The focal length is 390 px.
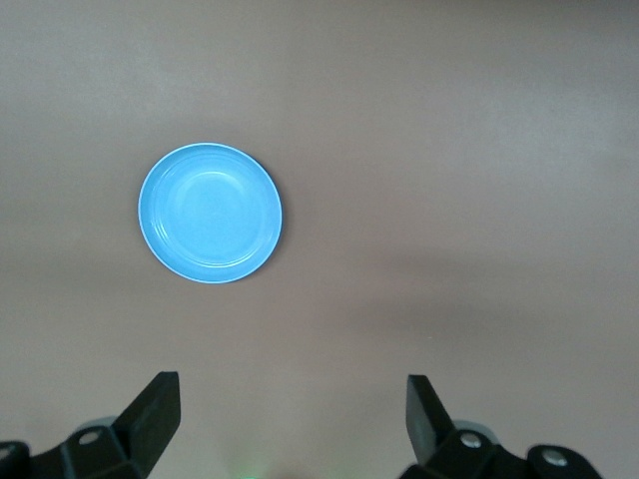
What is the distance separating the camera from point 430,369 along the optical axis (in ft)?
2.017

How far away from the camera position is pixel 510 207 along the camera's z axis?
569 millimetres

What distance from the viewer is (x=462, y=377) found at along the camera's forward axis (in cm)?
61.9

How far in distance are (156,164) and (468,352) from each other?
0.543 meters

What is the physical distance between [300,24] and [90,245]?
431 mm

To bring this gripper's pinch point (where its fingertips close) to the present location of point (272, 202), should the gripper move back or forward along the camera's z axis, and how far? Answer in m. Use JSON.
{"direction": "forward", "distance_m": 0.377}

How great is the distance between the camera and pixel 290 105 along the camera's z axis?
0.531 metres

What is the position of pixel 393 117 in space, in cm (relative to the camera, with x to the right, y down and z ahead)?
(10.0, -17.3, 53.9)

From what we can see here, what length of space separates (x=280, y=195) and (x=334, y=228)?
0.304 feet

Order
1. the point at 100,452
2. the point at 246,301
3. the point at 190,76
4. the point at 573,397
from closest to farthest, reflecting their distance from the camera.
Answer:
the point at 100,452 → the point at 190,76 → the point at 246,301 → the point at 573,397

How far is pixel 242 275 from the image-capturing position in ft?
1.821

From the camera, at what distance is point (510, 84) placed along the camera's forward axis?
21.06 inches

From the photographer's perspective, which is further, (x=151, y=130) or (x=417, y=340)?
(x=417, y=340)

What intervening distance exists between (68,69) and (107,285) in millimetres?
304

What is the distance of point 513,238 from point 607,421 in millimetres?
369

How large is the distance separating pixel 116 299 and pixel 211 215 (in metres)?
0.200

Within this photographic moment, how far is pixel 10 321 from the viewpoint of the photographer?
58.0 cm

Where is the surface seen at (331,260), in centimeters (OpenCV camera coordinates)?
(1.5, 3.0, 57.6)

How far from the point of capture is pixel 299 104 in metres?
0.531

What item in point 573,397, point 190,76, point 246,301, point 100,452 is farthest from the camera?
point 573,397

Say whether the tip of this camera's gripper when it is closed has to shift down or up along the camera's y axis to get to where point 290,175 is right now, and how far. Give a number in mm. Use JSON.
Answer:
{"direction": "up", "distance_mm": 153}

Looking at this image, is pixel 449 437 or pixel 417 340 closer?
pixel 449 437

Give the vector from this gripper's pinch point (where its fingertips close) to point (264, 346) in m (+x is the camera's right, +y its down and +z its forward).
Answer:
(-0.079, 0.105, 0.437)

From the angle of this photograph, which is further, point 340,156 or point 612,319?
point 612,319

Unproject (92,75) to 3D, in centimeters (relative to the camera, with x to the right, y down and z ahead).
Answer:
(-30.9, -22.3, 51.4)

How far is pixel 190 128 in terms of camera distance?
1.748 feet

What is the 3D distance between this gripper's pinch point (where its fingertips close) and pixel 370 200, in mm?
422
